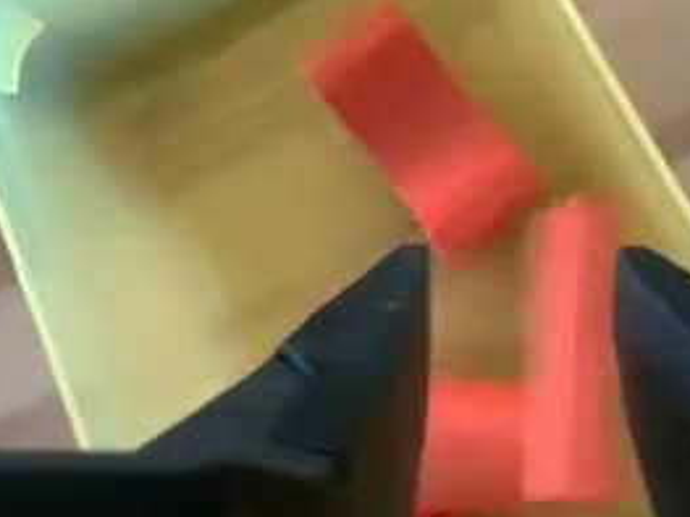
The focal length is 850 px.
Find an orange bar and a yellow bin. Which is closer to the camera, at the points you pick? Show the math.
Orange bar: at (570, 308), depth ≈ 19.4 cm
Yellow bin: at (198, 208), depth ≈ 24.1 cm
Comparison: 19.4 < 24.1
Closer to the camera: orange bar
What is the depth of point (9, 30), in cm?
21.3
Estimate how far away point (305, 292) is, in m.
0.231
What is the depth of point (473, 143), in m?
0.213
